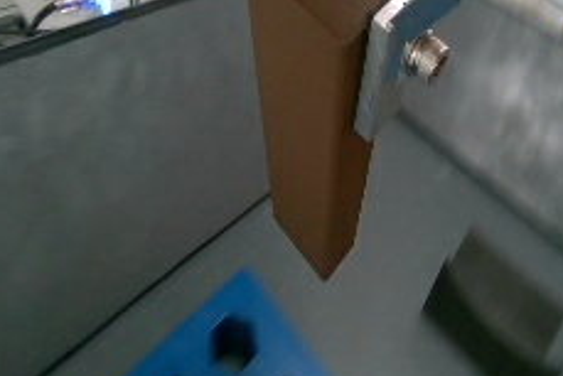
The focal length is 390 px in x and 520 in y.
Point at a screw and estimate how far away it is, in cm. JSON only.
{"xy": [426, 57], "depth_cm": 10.8}
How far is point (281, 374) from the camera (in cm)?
32.9
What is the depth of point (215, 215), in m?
0.460
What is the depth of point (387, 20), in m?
0.102
